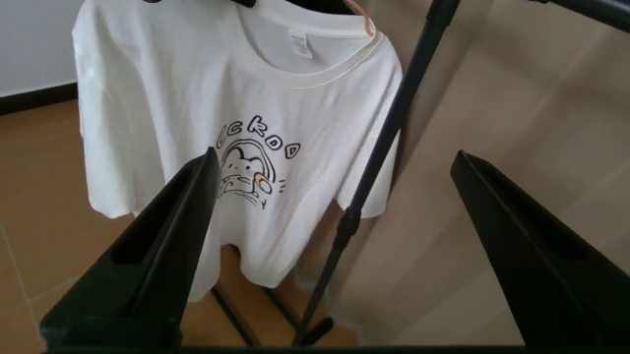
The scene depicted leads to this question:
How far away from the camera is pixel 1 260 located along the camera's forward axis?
103.5 cm

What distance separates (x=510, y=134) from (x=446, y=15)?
0.895ft

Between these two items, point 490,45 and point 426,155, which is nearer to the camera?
point 490,45

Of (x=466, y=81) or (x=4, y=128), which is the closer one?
(x=466, y=81)

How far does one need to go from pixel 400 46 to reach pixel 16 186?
4.919ft

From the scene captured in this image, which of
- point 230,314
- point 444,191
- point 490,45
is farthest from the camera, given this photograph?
point 230,314

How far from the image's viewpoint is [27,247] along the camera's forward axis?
1077 mm

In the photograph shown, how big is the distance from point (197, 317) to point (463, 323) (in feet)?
2.748

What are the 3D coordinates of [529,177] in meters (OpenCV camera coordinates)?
(0.325, 0.000, 0.473)

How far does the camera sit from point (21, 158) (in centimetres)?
129.8

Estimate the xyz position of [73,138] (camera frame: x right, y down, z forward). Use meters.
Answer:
(-1.096, -0.181, 1.419)

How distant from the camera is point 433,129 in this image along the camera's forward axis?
57.0 cm

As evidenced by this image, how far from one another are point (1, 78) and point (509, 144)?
6.261 ft

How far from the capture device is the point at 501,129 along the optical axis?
0.476m

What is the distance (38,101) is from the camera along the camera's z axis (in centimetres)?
145.0

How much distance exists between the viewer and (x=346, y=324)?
1163mm

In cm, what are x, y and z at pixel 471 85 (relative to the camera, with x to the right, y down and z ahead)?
(24.2, -14.3, 48.4)

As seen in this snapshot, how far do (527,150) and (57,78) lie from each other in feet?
6.163

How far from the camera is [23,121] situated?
1.429m

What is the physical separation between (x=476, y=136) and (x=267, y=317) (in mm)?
948

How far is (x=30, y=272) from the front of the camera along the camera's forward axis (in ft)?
3.371

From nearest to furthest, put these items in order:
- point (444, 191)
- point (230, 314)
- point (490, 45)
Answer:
point (490, 45)
point (444, 191)
point (230, 314)

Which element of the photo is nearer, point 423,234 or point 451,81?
point 451,81
